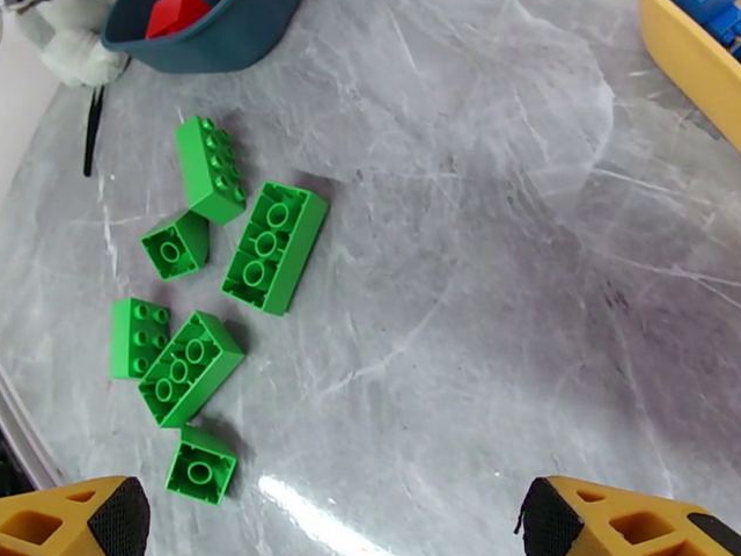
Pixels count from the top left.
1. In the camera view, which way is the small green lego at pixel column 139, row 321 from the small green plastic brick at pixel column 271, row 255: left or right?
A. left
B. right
A
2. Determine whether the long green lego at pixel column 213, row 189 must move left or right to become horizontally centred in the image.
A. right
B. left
A
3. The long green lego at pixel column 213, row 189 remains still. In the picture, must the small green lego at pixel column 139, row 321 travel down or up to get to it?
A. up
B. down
A
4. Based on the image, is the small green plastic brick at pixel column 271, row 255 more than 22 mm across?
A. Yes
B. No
A
